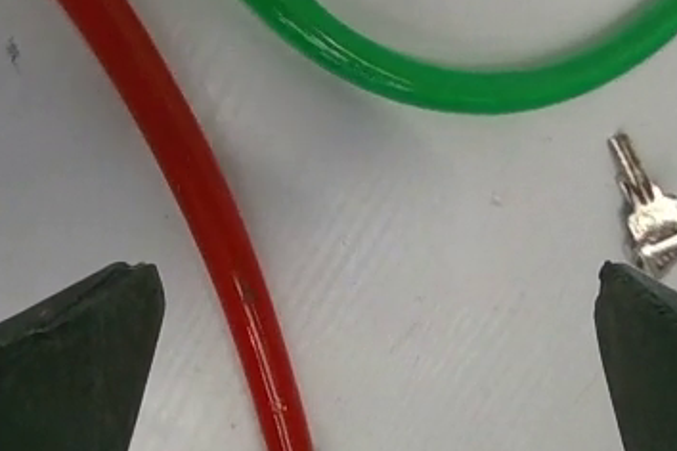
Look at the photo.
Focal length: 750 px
Question for the scene: gripper goes 3.9 cm ahead in its facing direction — is the small silver key @ (660, 224) still beyond it? Return a boolean.
true

Figure out whether the small silver key @ (660, 224) lies left or right of the hand.
right

